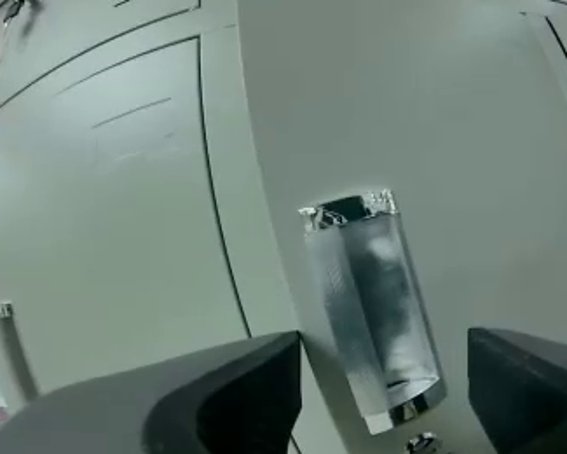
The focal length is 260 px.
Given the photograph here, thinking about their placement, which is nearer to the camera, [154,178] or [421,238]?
[421,238]

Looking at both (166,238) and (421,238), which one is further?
(166,238)

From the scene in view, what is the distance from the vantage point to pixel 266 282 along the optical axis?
0.569 ft

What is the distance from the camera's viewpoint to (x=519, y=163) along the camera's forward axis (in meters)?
0.14

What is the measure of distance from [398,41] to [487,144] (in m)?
0.11

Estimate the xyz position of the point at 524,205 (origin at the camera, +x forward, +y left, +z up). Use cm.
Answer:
(14.2, -17.8, 1.5)

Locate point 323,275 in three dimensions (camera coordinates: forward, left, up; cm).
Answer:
(16.2, -2.4, -3.0)

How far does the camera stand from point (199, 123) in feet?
0.60

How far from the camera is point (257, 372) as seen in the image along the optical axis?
7.5 cm

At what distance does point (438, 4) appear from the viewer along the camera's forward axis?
6.22 inches

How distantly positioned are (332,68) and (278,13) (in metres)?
0.07

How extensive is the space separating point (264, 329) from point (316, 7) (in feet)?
0.79

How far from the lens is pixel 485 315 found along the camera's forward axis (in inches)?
5.76

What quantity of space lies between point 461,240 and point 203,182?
18.0cm

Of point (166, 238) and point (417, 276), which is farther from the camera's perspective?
point (166, 238)

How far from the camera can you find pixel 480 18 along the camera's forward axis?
0.493 feet

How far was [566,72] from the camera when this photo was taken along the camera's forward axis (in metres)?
0.13

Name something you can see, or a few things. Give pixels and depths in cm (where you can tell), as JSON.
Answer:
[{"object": "grey locker door", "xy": [405, 79], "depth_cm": 16.1}, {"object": "chrome handle", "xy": [374, 306]}]
